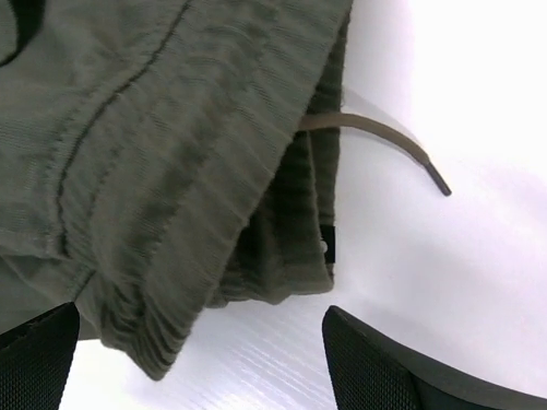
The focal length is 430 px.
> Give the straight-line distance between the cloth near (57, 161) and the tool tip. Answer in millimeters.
68 mm
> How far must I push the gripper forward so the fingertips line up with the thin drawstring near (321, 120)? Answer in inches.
3.0 in
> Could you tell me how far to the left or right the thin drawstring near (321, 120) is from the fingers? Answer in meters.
0.049 m to the right
